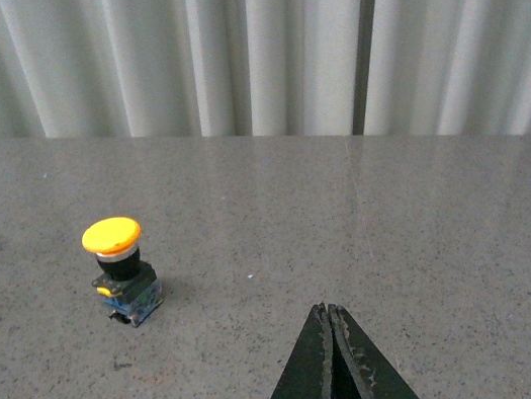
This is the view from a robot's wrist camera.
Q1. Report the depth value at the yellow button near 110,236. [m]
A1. 0.280 m

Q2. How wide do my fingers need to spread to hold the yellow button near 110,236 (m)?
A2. 0.038 m

